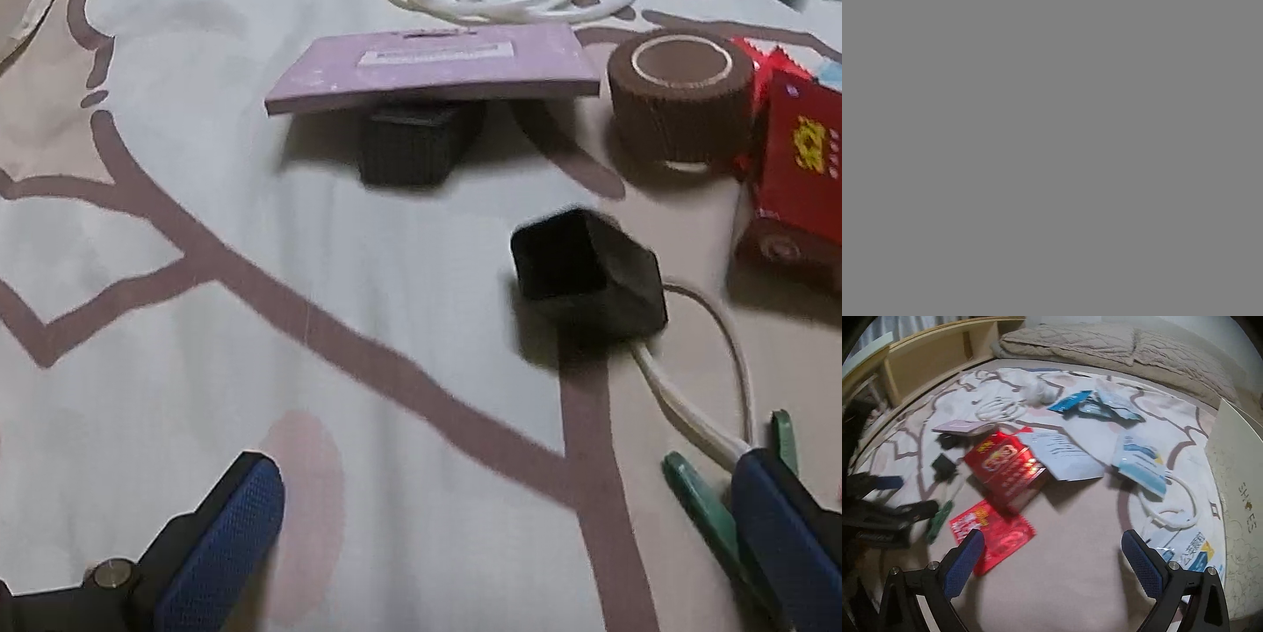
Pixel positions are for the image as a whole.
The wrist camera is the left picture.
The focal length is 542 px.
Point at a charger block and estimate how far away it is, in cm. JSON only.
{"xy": [588, 274], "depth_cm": 11.2}
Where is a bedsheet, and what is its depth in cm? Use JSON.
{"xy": [156, 248], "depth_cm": 13.8}
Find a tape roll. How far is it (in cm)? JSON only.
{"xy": [683, 103], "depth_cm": 12.8}
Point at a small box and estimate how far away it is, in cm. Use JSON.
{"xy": [415, 147], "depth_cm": 14.1}
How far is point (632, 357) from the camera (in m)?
0.124
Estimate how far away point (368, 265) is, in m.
0.136
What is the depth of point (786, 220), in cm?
11.2
